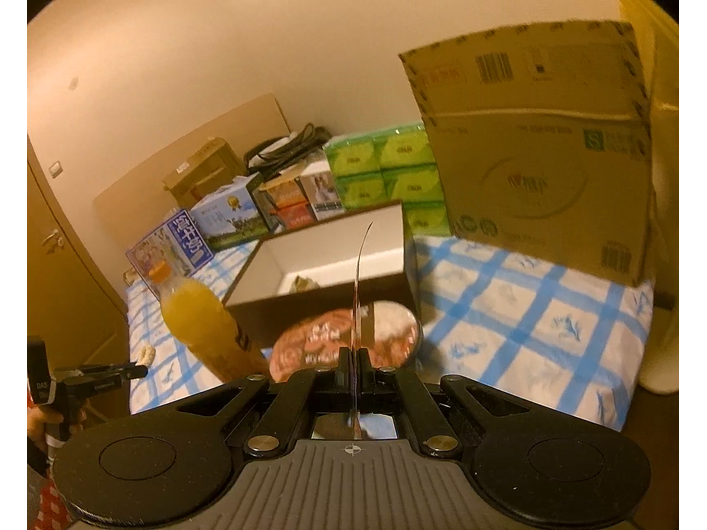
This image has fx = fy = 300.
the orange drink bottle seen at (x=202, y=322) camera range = 37.6 cm
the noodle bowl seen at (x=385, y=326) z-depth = 39.1 cm
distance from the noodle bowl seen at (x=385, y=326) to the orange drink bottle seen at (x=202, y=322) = 24.7 cm
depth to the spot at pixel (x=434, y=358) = 42.1 cm
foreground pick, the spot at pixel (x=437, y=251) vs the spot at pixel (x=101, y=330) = the spot at pixel (x=437, y=251)
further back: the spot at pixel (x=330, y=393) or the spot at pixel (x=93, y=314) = the spot at pixel (x=93, y=314)
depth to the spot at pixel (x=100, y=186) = 126.0 cm
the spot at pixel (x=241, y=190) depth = 92.2 cm
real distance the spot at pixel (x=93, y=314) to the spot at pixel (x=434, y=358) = 203.3 cm
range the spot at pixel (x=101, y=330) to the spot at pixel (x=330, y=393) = 215.5 cm
